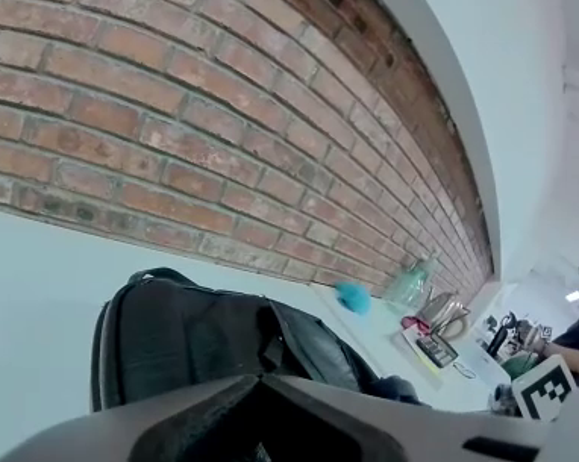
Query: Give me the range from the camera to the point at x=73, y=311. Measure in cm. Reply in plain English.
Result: The point at x=73, y=311 lies at roughly 20.0 cm from the camera.
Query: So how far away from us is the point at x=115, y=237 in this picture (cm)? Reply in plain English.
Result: From where the picture was taken, the point at x=115, y=237 is about 36.7 cm away.
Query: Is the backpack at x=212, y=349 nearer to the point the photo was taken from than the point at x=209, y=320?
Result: Yep
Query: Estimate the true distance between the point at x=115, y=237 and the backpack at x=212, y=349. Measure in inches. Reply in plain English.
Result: A string stretched from the point at x=115, y=237 to the backpack at x=212, y=349 would measure 14.9 in.
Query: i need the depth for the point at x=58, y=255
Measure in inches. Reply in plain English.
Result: In camera coordinates, the point at x=58, y=255 has a depth of 9.8 in.
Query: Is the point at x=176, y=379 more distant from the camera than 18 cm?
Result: Nope
